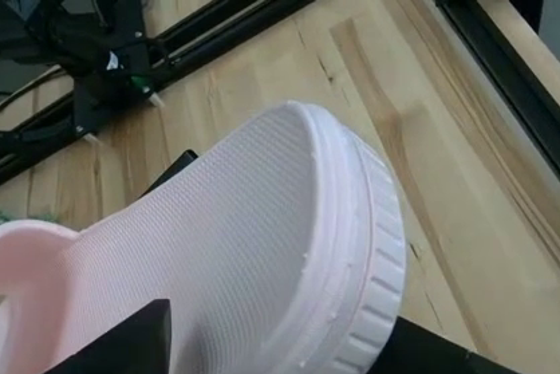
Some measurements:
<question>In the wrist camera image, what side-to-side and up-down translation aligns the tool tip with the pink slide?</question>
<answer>left: 0.1 centimeters, up: 1.9 centimeters</answer>
